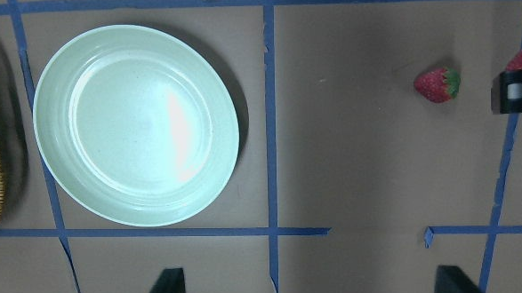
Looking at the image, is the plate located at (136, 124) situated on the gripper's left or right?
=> left
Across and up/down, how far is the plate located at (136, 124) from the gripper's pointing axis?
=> left by 16.0 cm, up by 3.5 cm
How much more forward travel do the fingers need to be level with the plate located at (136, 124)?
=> ~26.6 cm
